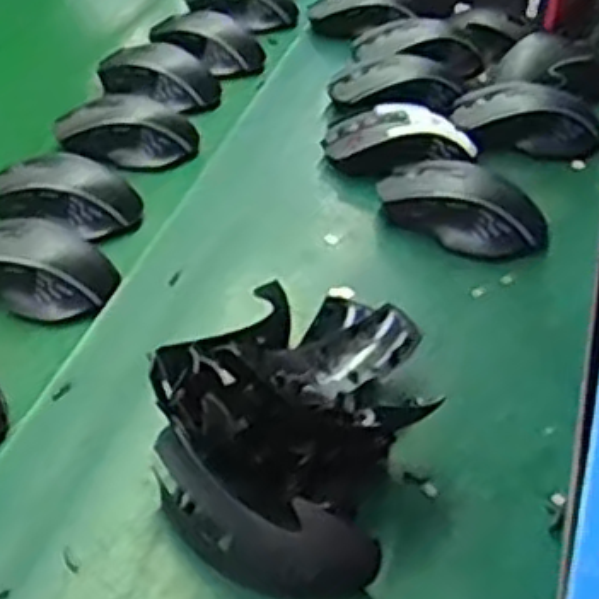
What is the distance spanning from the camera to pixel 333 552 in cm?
47.6

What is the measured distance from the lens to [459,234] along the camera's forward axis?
719mm

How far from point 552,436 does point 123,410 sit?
0.801 feet

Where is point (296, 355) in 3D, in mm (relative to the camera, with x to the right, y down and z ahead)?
(-3, 33, 600)

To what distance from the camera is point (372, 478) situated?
0.55 meters

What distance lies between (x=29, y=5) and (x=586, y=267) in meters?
0.71

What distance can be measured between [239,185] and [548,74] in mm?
302

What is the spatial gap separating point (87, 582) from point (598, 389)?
280 mm

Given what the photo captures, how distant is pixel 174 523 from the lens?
0.51 m

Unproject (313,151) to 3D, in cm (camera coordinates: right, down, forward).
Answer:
(1.0, -11.8, 80.4)

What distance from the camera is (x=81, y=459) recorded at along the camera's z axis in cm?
55.6

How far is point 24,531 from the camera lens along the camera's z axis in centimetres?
50.9

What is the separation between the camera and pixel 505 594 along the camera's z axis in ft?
1.68

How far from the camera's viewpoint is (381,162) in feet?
2.56

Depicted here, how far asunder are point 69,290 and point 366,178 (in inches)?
9.86

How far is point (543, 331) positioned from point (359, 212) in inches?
6.17

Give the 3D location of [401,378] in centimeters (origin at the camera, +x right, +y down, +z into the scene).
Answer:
(5.9, 4.6, 60.3)

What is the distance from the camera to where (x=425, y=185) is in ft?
2.39
